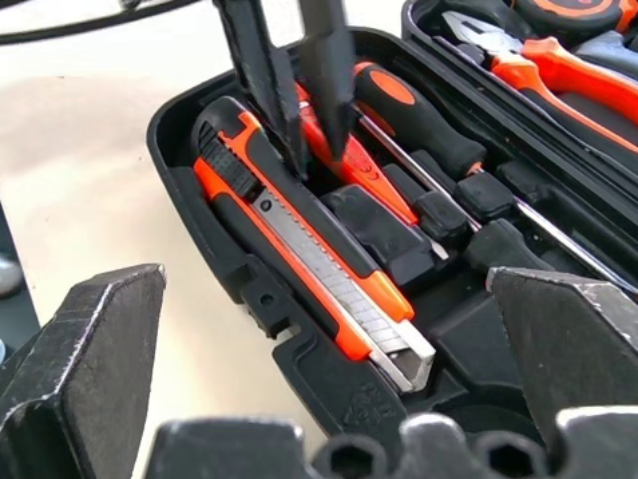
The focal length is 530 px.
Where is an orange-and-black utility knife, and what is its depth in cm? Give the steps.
Pixel: (274, 216)
Edge pixels: (281, 274), (341, 225)
Span in pixels = √((341 - 281)² + (274 - 225)²) = 77 px
Real span ≈ 2.8 cm
Depth = focal length × real span / span in pixels = 530 × 2.8 / 77 = 19.3 cm
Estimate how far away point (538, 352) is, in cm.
8.5
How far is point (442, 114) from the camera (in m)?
0.234
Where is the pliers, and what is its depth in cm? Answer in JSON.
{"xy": [535, 67], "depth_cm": 23.3}
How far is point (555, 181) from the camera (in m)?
0.202
